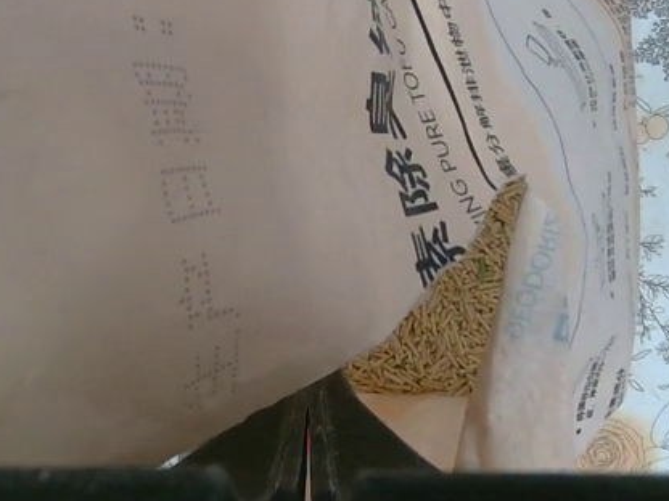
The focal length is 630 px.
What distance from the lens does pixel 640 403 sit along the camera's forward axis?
0.29 metres

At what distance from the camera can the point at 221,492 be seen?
3.6 cm

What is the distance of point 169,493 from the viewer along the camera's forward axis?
3.2 centimetres

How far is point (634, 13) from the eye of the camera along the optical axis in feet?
0.90

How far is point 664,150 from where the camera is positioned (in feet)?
0.91

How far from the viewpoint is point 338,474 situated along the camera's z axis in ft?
0.24

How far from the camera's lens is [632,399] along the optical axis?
293 millimetres

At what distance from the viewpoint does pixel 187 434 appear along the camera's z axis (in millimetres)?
92

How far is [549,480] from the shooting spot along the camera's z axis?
0.03 metres
